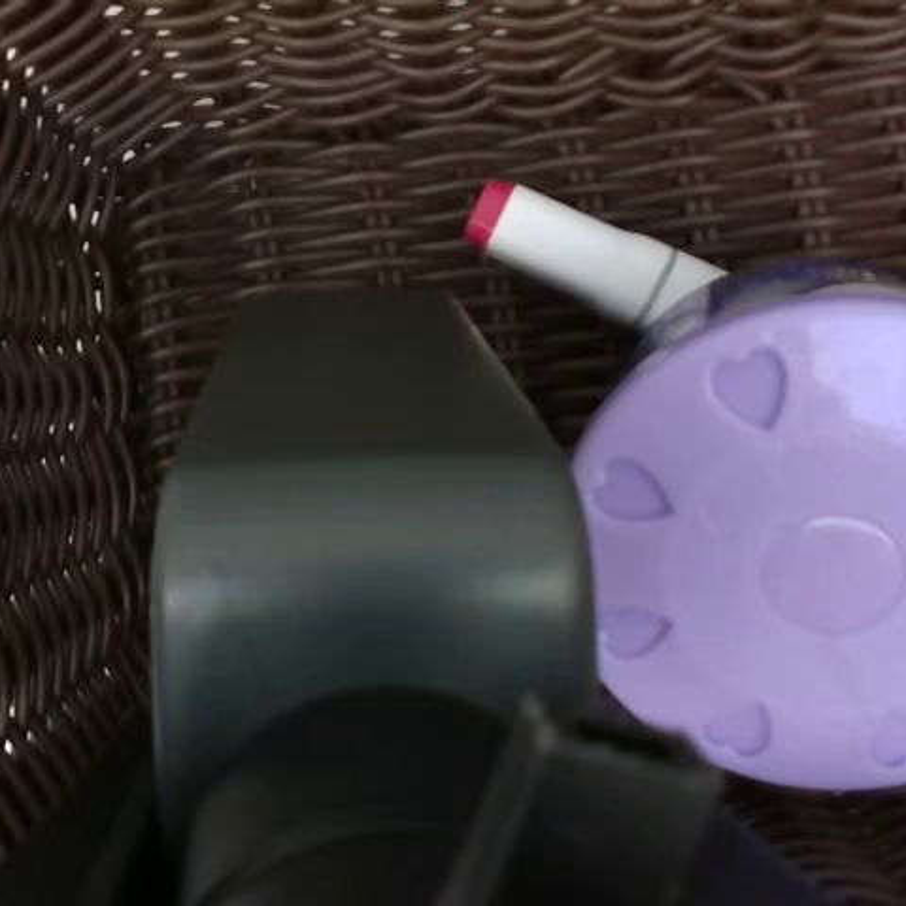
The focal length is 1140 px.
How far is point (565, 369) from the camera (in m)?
0.236
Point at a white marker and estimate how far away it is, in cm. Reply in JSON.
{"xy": [578, 255], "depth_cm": 21.8}
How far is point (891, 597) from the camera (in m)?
0.162
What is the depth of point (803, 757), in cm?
16.8
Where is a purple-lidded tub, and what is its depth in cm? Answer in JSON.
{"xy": [786, 569], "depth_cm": 16.4}
